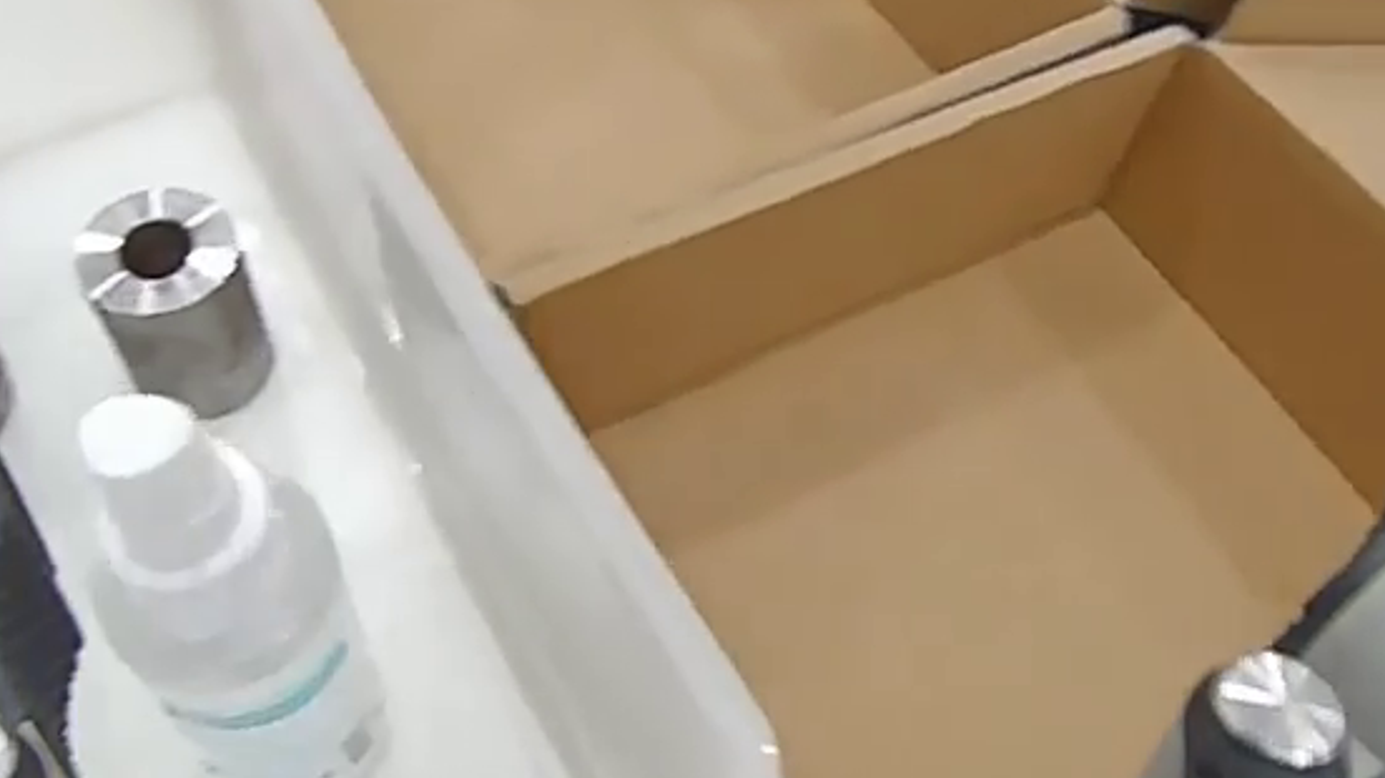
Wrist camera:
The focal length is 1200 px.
[request] How wide is the silver metal cylinder where the fingers would close on it? (in mm)
[reply] Around 35 mm
[request] What is the depth value of the small white plastic bottle? (in mm)
[reply] Around 190 mm
[request] I'd like the real length of the silver metal cylinder, please. (in mm)
[reply] Around 62 mm
